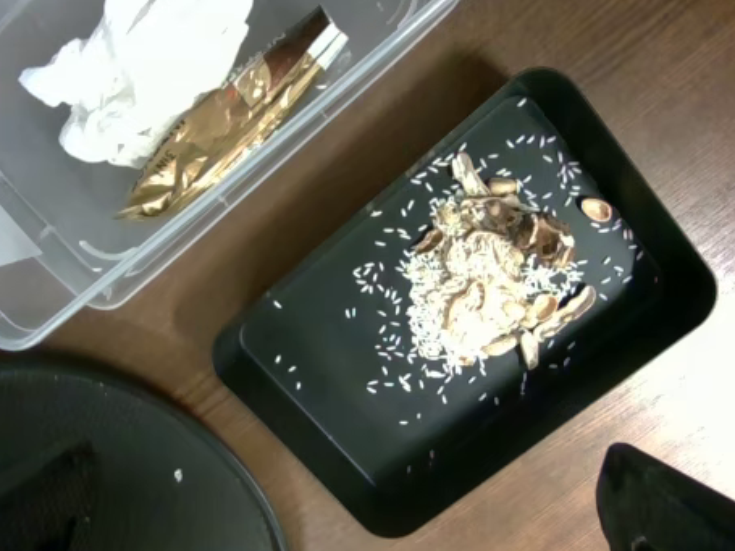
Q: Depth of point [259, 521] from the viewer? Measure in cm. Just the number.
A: 39.3
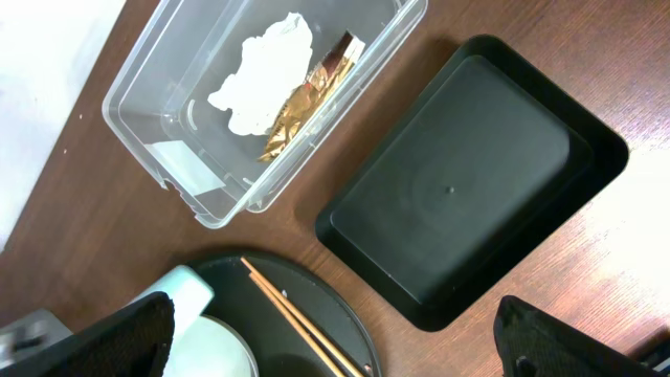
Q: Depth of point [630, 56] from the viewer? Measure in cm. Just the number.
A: 32.5
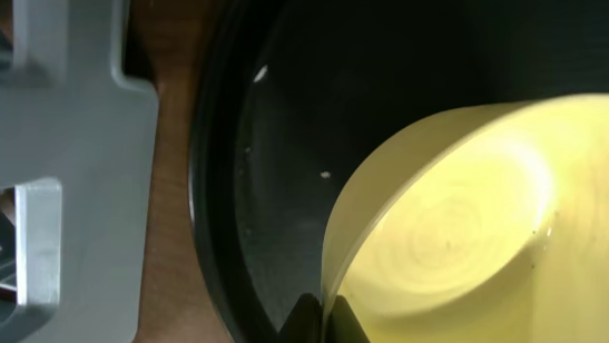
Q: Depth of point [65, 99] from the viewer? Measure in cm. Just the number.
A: 13.3
